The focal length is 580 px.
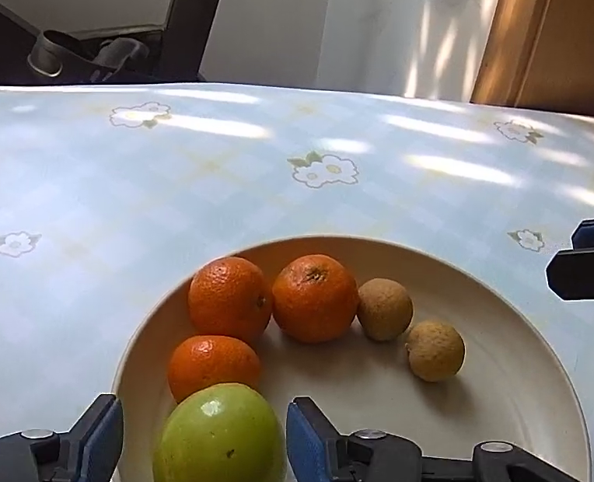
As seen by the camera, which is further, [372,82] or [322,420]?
[372,82]

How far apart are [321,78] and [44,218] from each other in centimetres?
93.9

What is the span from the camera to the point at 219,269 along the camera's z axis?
0.783 feet

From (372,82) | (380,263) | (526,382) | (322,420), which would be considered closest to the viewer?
(322,420)

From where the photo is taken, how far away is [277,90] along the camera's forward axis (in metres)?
0.464

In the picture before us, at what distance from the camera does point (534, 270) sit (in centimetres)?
33.7

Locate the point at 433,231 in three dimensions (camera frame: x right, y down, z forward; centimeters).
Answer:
(8.4, -0.6, 34.8)

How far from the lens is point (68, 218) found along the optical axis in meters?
0.308

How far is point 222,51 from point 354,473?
1081mm

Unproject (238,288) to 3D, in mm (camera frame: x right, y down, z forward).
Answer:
(-24, 20, 235)

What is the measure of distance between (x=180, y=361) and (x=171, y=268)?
8.8 cm

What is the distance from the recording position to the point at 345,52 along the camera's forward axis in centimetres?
101.5

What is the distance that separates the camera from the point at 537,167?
1.412 ft

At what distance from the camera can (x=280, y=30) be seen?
1.088 metres

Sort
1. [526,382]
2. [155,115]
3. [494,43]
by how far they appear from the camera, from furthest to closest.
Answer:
[494,43] > [155,115] > [526,382]

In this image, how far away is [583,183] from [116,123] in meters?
0.367

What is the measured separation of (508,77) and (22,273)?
1.611 feet

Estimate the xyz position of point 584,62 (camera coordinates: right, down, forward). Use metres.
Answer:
(0.310, -0.188, 0.537)

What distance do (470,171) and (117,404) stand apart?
33.6cm

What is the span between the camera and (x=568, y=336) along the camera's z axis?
30.1 centimetres

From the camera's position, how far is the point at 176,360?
8.39 inches

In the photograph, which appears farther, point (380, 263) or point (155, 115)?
point (155, 115)
